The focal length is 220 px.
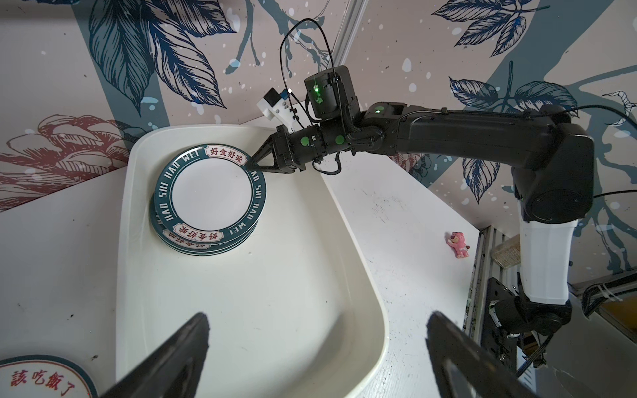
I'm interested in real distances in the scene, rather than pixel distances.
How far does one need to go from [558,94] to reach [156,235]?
86.8 cm

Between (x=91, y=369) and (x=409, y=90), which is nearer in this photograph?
(x=91, y=369)

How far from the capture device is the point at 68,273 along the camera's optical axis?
1.036 feet

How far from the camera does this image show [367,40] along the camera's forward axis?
708 millimetres

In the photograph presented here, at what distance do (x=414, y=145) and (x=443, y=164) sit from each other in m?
0.49

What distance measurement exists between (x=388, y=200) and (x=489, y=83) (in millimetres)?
374

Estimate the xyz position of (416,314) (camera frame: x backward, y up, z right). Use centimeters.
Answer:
(-45.7, -23.0, 20.3)

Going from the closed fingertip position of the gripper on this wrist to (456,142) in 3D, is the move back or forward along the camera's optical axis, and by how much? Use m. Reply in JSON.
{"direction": "forward", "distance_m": 0.215}

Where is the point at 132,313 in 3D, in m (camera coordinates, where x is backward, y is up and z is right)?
(-0.249, -0.125, -0.205)

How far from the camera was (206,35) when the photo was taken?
430 mm

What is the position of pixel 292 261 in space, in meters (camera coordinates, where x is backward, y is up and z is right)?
(-0.431, -0.120, -0.048)

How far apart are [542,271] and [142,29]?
732 millimetres

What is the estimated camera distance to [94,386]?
0.26 metres

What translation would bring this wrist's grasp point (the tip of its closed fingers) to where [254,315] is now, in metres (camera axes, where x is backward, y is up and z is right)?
(-0.263, -0.130, -0.099)

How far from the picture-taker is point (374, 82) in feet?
2.46

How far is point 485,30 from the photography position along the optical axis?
20.90 inches

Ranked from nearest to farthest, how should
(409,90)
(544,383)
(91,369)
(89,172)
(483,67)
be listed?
(91,369) < (89,172) < (544,383) < (483,67) < (409,90)

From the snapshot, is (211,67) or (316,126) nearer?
(316,126)

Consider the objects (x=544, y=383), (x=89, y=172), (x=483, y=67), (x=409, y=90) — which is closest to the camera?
(x=89, y=172)

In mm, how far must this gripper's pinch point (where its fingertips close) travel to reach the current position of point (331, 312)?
340

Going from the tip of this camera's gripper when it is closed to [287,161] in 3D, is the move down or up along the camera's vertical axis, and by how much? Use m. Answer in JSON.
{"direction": "up", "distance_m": 0.102}

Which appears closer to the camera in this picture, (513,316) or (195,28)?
(195,28)

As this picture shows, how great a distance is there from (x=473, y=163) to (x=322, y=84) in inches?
23.04

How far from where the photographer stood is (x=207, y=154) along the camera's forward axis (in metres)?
0.46

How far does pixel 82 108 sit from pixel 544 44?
0.89 metres

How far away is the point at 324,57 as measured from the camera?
0.76 meters

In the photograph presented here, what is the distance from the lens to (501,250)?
2.070 ft
